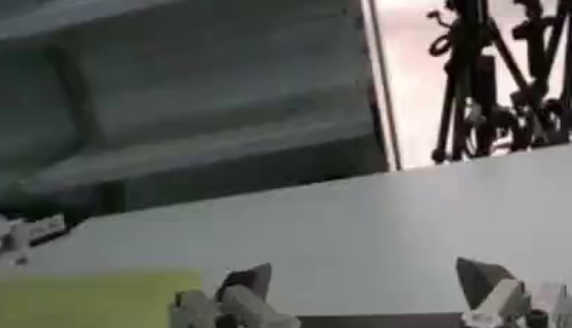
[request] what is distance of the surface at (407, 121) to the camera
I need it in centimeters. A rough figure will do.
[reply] 143 cm
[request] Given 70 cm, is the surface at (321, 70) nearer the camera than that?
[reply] no
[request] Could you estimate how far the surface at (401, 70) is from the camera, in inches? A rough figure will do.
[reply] 54 in
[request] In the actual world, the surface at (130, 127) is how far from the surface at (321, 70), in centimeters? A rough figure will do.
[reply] 63 cm
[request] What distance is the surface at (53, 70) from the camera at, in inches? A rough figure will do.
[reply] 58 in
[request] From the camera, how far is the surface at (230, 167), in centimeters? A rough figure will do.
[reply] 152 cm
